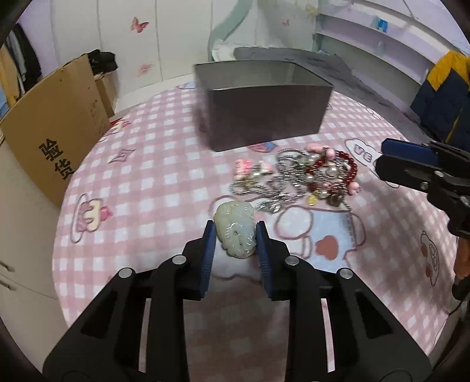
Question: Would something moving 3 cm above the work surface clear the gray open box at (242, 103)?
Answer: No

